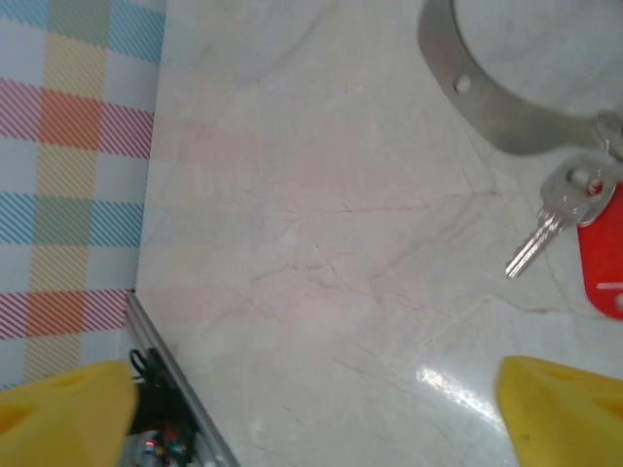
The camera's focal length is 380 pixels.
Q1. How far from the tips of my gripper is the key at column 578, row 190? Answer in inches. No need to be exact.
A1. ~5 inches

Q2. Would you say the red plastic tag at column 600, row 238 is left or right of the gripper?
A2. Right

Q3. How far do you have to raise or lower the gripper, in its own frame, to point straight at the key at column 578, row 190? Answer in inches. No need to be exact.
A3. Up 1 inch

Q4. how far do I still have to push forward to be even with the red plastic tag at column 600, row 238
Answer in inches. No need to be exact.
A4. ~2 inches

